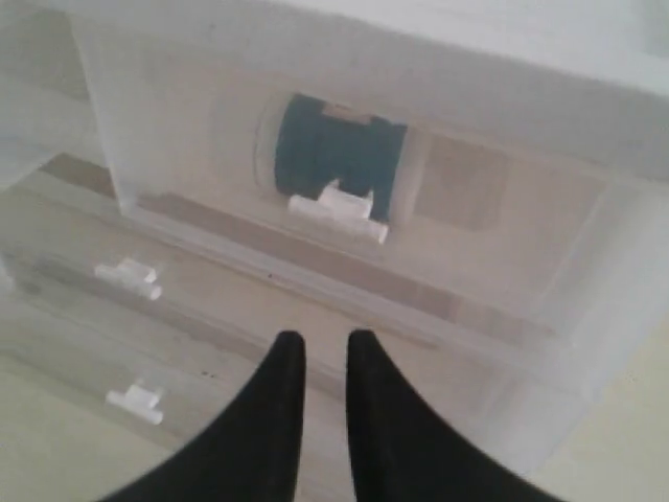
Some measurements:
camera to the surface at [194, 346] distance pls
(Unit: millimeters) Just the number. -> 306
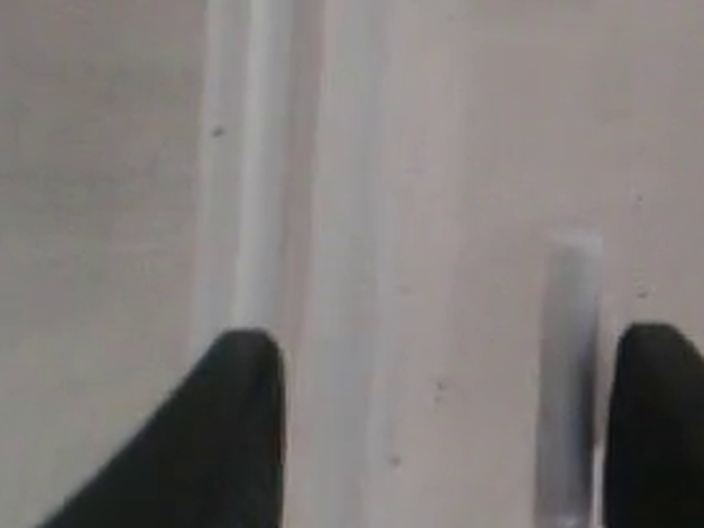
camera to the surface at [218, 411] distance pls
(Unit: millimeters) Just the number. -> 102
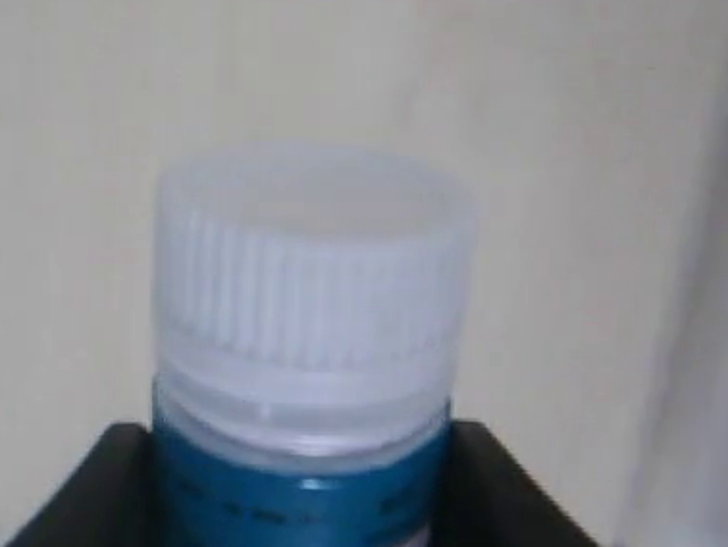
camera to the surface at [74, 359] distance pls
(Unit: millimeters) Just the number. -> 253
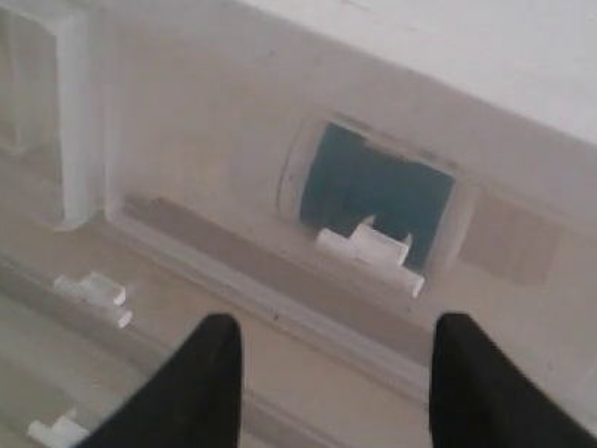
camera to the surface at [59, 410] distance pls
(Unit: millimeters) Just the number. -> 331
